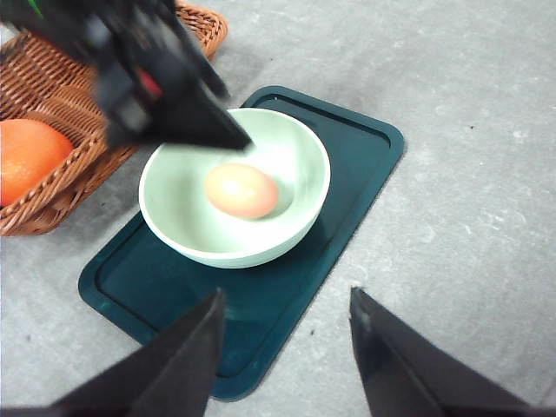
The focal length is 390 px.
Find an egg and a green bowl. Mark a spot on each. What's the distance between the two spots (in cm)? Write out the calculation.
Egg: pixel (240, 190), depth ≈ 29.3 cm
Green bowl: pixel (219, 239), depth ≈ 30.8 cm
Gap in the image plane ≈ 4.2 cm
Depth gap = 30.8 - 29.3 = 1.5 cm
Straight-line distance = √(gap in the image plane² + depth gap²) = √(4.2² + 1.5²) = 4.5 cm
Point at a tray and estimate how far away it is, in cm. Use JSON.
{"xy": [137, 282], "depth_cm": 30.1}
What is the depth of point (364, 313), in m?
0.105
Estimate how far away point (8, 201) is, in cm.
29.8
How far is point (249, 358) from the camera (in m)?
0.263
